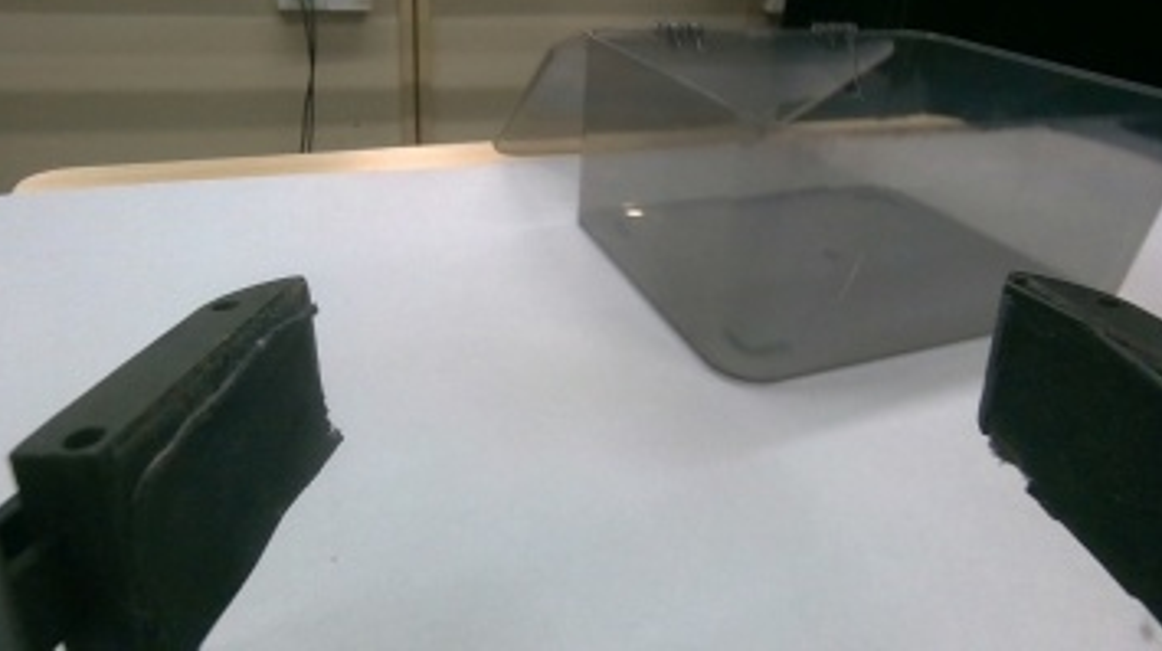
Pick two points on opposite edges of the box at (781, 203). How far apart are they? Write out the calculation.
True size ≈ 26.3 cm
Opposite edges: (579, 199), (1158, 213)
Apparent size = √((1158 - 579)² + (213 - 199)²) = 579 px
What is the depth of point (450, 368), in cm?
26.0
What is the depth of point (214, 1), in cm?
126.0
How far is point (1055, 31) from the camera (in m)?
1.27
